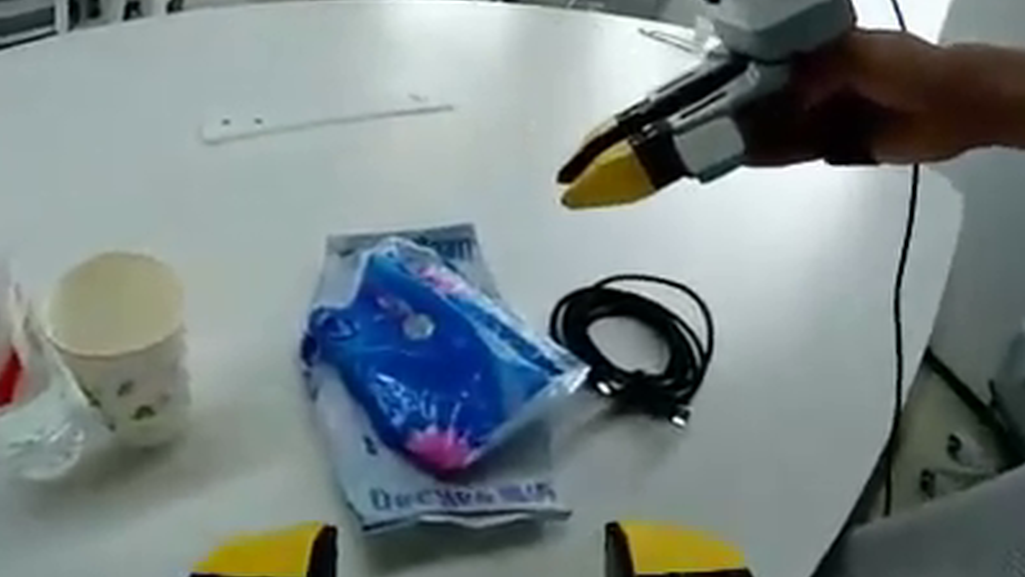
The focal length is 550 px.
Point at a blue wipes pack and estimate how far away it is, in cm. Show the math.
Location: (441, 377)
Opposite edges: (309, 388), (584, 365)
Size in pixels = √((584 - 309)² + (388 - 365)²) = 276 px
True size ≈ 14.8 cm
Distance = focal length · true size / size in pixels = 550 · 14.8 / 276 = 29.5 cm
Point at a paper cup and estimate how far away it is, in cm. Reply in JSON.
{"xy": [114, 307], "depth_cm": 21.9}
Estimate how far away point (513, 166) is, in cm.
52.7
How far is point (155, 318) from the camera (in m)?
0.224
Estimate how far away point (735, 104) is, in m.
0.223
